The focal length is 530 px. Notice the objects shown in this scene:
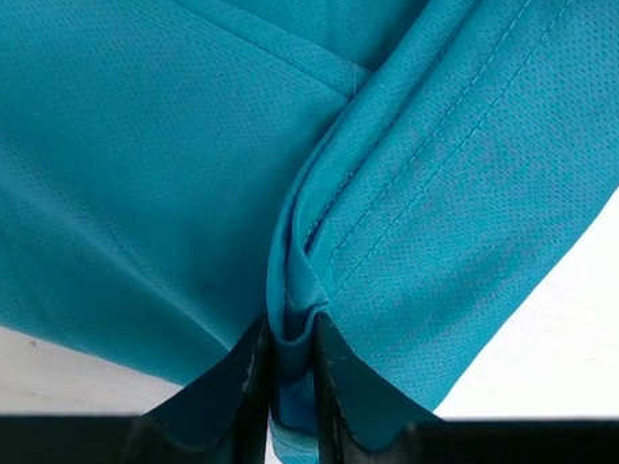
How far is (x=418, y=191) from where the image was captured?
141mm

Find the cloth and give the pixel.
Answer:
(130, 136)

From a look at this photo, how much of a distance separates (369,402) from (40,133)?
0.362ft

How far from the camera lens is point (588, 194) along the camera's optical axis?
148 mm

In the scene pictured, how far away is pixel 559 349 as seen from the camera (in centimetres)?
18.5

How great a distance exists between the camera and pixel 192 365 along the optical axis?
0.525 feet

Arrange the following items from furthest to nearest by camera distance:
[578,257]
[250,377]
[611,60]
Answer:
[578,257]
[611,60]
[250,377]

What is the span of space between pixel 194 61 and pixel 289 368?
81 mm

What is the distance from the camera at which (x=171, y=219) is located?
0.489 feet

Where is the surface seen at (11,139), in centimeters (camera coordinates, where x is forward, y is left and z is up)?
(13.9, 7.9, 2.5)

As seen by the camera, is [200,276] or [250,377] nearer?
[250,377]

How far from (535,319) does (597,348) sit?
29mm

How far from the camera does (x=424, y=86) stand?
13.7 centimetres

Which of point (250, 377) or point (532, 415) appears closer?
point (250, 377)

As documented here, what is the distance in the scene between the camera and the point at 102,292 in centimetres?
15.2

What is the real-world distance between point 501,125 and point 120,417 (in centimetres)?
12.6

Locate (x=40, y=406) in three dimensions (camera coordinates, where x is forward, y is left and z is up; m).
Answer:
(0.171, 0.090, -0.058)

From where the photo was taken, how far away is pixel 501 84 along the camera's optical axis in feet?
0.445
